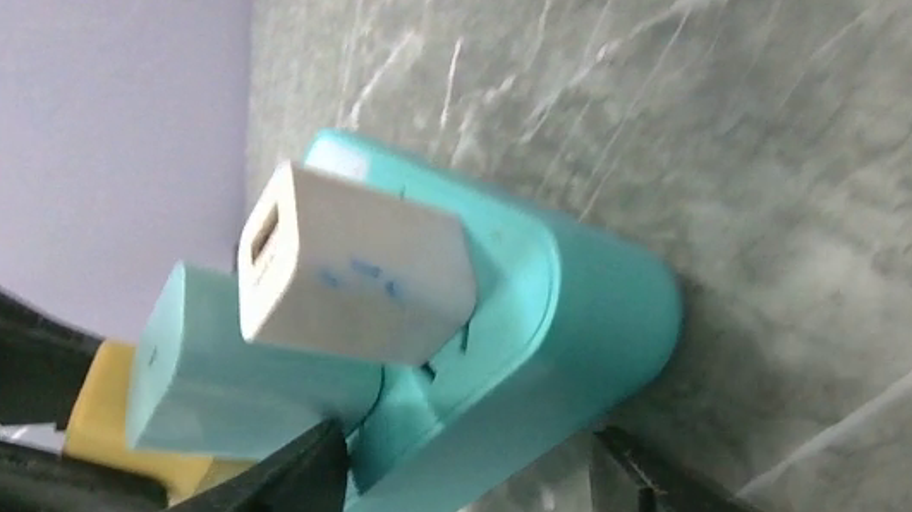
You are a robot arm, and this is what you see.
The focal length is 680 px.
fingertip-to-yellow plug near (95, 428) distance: 9.0 cm
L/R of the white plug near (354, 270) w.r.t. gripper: left
